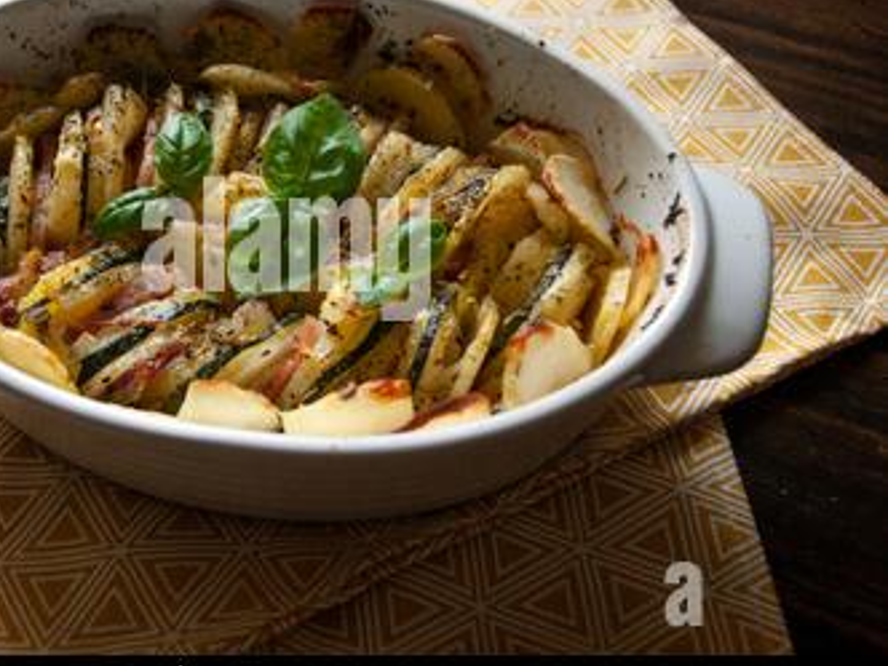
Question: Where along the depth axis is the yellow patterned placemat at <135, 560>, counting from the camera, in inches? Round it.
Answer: Roughly 26 in.

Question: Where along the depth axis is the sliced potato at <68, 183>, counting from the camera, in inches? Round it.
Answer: Roughly 28 in.

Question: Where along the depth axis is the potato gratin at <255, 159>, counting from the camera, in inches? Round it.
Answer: Roughly 29 in.

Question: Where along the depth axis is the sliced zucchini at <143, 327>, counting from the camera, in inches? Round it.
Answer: Roughly 27 in.

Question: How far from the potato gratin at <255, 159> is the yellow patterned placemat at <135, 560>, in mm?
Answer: Roughly 163 mm.

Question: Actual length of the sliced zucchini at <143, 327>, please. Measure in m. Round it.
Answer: Roughly 0.05 m.

